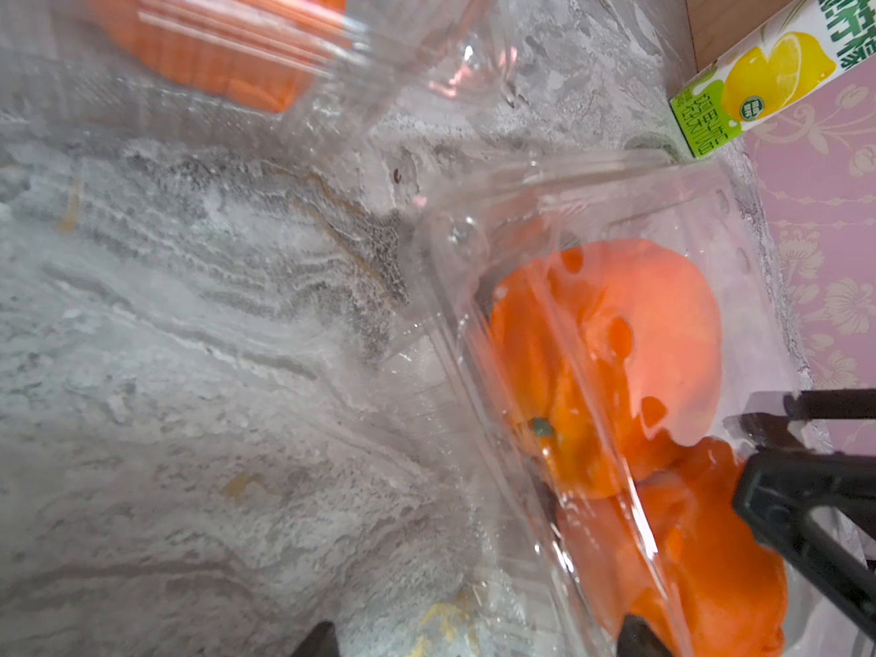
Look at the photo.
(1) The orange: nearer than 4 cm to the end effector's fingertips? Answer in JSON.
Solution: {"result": false}
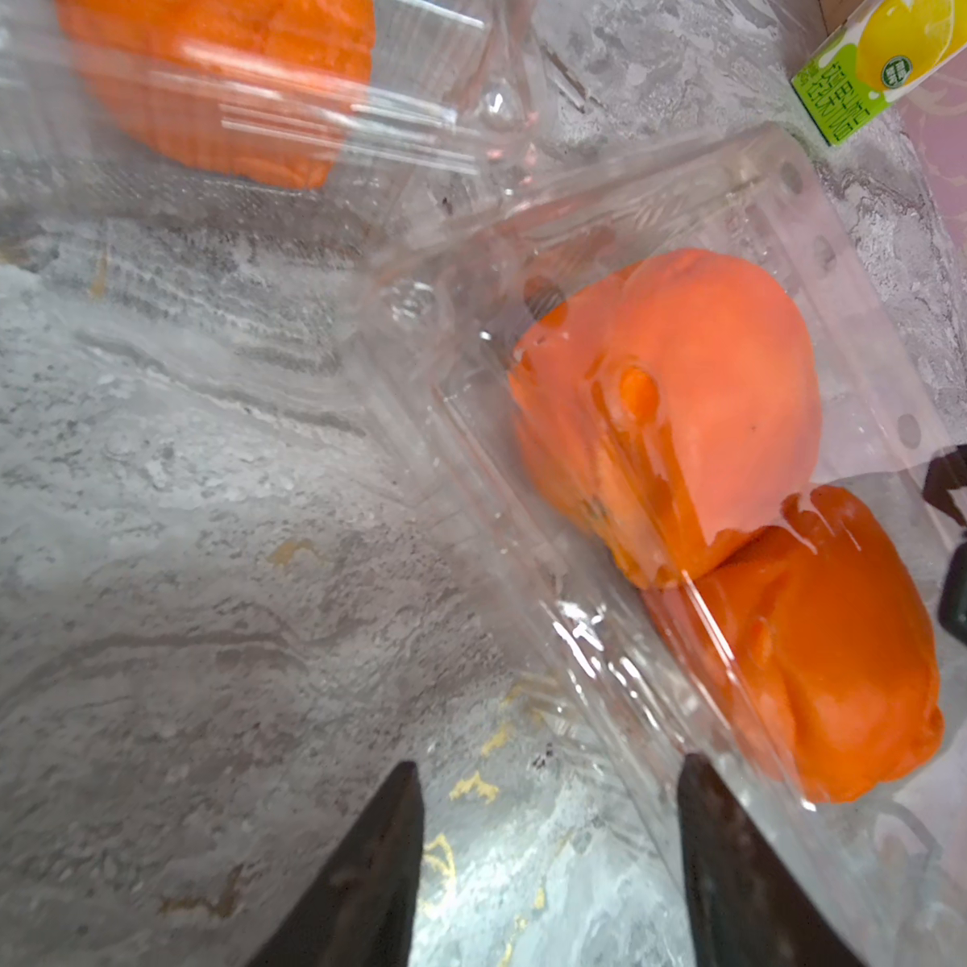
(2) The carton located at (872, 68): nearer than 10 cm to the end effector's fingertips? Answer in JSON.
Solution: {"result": false}
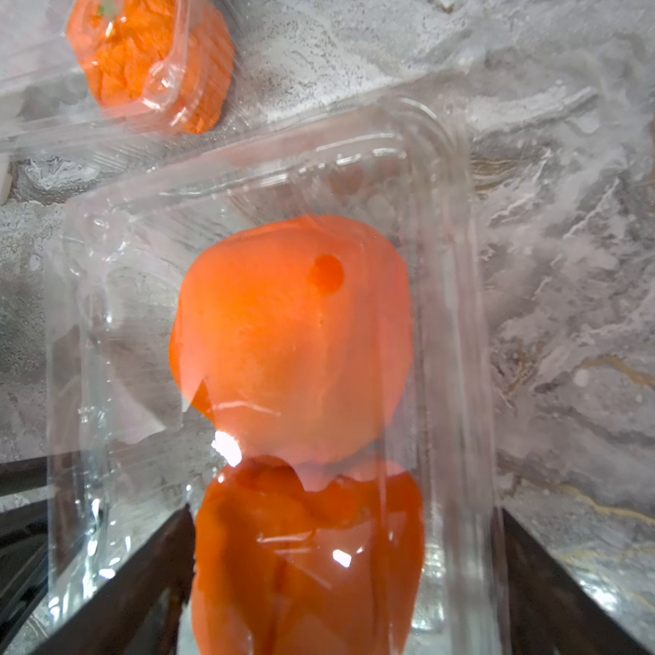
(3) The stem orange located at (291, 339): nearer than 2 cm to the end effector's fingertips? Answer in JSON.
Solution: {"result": false}
